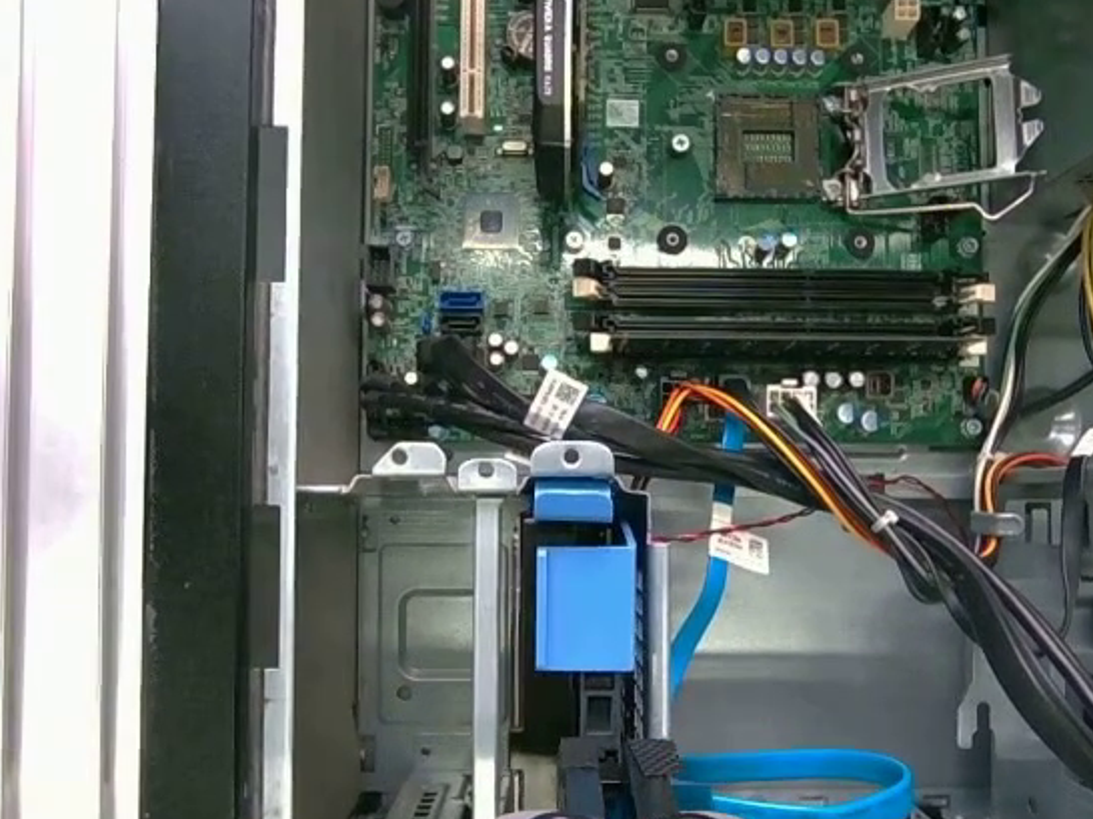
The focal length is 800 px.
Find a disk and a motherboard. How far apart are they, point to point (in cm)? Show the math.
Disk: pixel (583, 601), depth ≈ 16.7 cm
Motherboard: pixel (725, 179), depth ≈ 31.3 cm
Offset across the image ≈ 15.5 cm
Depth offset = 31.3 - 16.7 = 14.6 cm
Total distance = sqrt(offset across the image^2 + depth offset^2) = sqrt(15.5^2 + 14.6^2) = 21.3 cm
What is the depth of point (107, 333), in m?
0.329
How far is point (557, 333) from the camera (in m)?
0.310
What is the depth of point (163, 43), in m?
0.152
